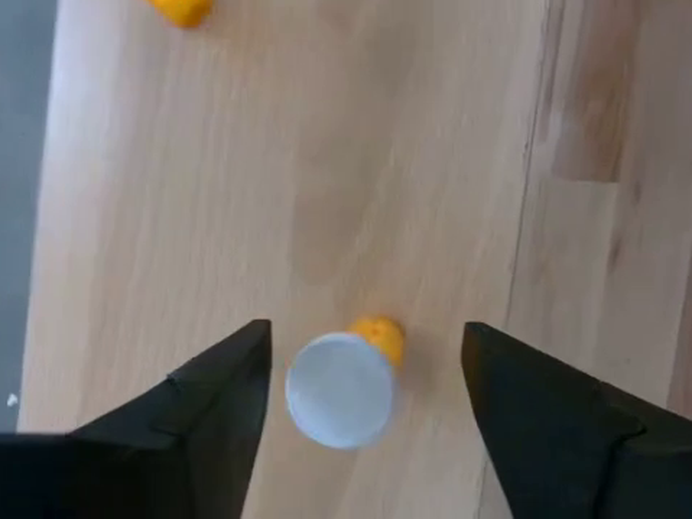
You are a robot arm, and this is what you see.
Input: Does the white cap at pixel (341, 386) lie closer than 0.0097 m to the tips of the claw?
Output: No.
